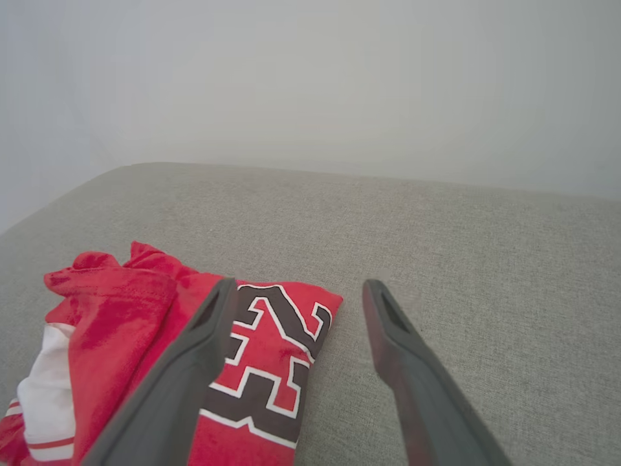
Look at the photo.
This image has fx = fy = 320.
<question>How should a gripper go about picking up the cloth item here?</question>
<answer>Pinch a raised fold and lift gently</answer>
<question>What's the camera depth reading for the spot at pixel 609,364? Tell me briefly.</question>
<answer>About 190 millimetres.</answer>
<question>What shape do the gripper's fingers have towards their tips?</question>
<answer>Tapered, narrowing to rounded tips</answer>
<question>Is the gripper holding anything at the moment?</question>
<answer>No, its fingers are open and empty</answer>
